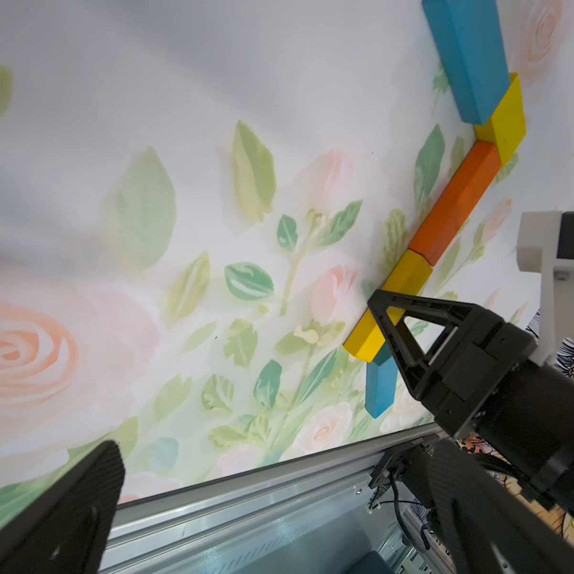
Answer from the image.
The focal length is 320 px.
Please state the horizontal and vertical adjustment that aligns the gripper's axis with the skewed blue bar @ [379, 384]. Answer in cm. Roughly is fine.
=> 9 centimetres to the right, 13 centimetres down
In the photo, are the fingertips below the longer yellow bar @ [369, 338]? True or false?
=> True
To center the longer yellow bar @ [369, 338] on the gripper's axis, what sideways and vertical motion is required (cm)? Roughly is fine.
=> 7 centimetres to the right, 6 centimetres down
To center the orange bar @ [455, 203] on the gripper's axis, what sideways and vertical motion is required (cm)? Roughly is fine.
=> 13 centimetres to the right, 3 centimetres up
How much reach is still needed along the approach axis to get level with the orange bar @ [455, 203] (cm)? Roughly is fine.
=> 17 centimetres
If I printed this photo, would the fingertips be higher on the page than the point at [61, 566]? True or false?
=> True
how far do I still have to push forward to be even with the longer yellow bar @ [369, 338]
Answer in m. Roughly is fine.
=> 0.14 metres
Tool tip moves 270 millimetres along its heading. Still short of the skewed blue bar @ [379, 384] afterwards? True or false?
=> False
